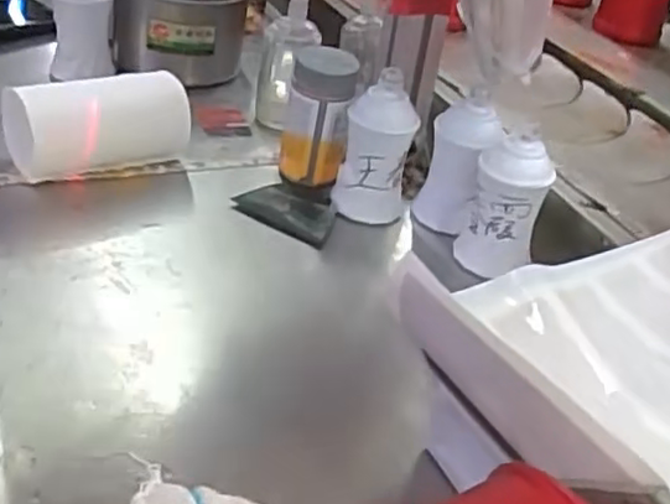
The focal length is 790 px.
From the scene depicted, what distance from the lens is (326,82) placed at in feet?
2.033

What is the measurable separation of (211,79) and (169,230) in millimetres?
276

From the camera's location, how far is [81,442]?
0.420 metres

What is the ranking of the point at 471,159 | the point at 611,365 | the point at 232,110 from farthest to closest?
the point at 232,110
the point at 471,159
the point at 611,365

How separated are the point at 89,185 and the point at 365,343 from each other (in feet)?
0.839

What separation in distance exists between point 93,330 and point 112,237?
109mm

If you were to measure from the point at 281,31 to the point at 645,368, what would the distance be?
1.422 ft

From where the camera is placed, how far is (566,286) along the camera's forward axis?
0.474 m

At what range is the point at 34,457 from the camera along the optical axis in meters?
0.405

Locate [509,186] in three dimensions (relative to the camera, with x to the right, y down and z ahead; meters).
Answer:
(0.124, -0.047, 0.560)

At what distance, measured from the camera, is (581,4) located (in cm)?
113.9

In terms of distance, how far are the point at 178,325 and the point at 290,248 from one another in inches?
5.11

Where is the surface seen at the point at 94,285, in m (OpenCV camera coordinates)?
(-0.157, 0.021, 0.524)

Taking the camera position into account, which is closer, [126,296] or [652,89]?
[126,296]

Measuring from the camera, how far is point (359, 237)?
62.3 centimetres

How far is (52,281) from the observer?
1.710ft

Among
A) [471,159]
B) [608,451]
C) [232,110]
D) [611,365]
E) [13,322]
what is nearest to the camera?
[608,451]

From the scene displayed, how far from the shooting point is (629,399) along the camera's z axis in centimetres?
42.8

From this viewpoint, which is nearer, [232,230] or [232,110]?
[232,230]

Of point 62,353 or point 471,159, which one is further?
point 471,159

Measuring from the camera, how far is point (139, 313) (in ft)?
1.658

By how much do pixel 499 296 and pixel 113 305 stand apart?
0.790 ft

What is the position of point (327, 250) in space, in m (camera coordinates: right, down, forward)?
(-0.006, -0.002, 0.605)
